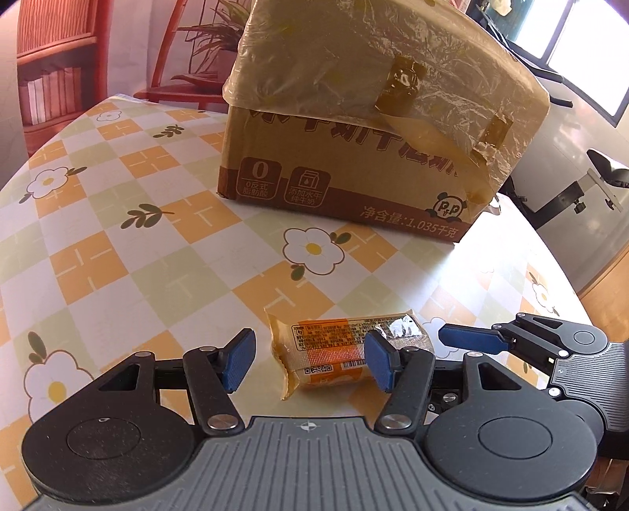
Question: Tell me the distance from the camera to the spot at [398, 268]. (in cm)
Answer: 26.8

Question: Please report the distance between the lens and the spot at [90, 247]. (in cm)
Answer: 18.0

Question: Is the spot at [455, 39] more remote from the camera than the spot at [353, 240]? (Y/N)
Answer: N

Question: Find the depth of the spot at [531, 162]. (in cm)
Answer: 100.9

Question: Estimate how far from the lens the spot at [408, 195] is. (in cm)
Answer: 26.7

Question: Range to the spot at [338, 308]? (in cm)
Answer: 21.8

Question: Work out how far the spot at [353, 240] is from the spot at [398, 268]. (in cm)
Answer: 4.9

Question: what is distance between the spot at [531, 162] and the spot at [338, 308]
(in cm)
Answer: 136.8

